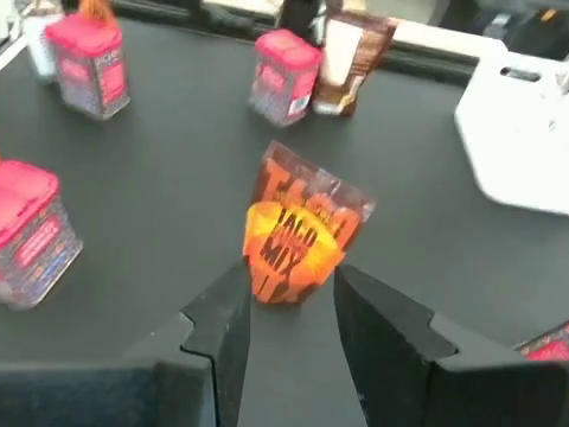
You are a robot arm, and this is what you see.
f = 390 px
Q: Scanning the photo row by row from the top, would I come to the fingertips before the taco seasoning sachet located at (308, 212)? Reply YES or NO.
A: NO
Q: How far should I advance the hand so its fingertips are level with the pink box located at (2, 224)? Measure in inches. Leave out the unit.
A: 4.6
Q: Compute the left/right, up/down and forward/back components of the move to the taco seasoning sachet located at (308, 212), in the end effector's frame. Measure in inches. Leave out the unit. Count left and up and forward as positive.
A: (-0.9, -1.3, +5.7)
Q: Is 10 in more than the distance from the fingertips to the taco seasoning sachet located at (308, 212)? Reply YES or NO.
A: YES
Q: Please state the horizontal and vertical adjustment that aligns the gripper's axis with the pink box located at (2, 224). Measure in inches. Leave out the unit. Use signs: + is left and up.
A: (+6.5, -1.2)
